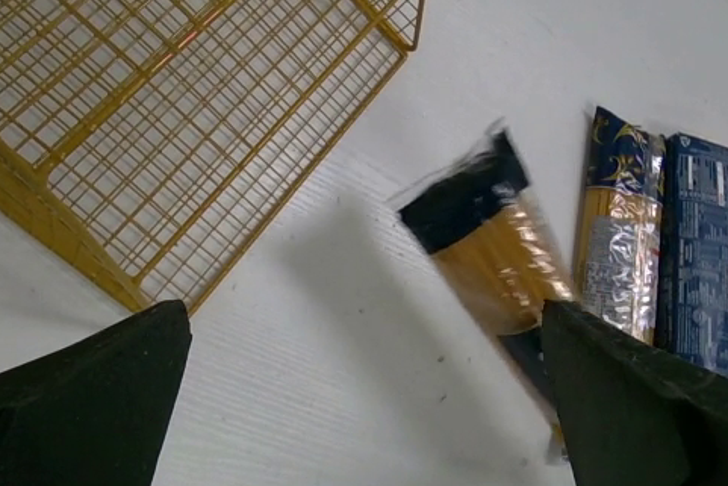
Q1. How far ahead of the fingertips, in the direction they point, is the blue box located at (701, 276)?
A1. About 20.3 cm

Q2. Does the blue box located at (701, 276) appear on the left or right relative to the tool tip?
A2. Right

